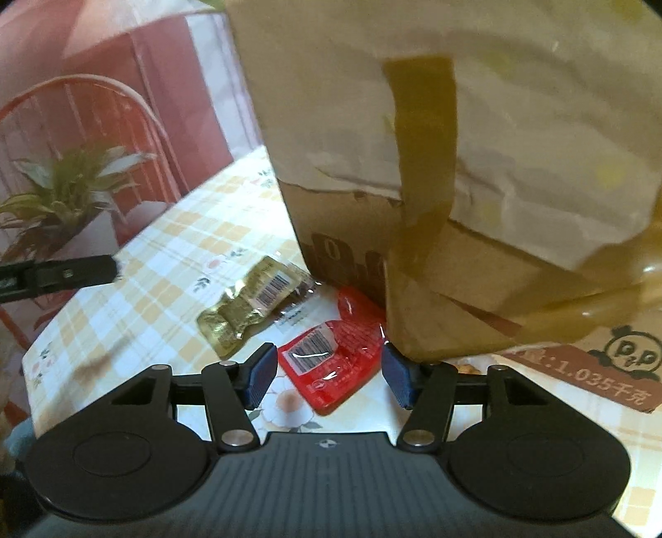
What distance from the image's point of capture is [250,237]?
31.8 centimetres

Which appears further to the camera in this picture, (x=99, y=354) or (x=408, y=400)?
(x=99, y=354)

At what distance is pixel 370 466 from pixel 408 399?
44 mm

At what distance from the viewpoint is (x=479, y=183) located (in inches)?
4.02

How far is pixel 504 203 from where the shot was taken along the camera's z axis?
0.100 metres

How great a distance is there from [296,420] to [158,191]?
0.453 metres

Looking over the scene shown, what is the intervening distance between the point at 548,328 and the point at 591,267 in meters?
0.030

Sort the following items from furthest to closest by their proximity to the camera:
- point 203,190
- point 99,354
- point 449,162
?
point 203,190, point 99,354, point 449,162

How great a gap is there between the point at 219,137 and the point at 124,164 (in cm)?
18.7

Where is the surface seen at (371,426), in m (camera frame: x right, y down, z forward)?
(0.024, 0.086, 0.157)

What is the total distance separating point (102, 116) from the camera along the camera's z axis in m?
0.325

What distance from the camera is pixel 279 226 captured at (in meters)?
0.320

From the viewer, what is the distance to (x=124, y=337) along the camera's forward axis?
24.9 cm

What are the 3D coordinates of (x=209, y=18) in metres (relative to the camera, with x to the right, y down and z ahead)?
(-0.207, -0.448, 0.376)

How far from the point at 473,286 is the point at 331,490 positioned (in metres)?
0.120

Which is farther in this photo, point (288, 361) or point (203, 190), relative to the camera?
point (203, 190)

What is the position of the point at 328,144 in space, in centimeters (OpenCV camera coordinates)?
(0.1, -6.4, 14.4)

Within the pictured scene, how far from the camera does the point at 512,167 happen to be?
3.54 inches

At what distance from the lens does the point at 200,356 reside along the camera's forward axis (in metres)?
0.217

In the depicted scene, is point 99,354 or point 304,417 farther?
point 99,354

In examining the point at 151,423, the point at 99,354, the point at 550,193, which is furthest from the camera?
the point at 99,354

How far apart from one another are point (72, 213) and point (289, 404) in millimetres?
432

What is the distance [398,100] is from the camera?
0.342ft
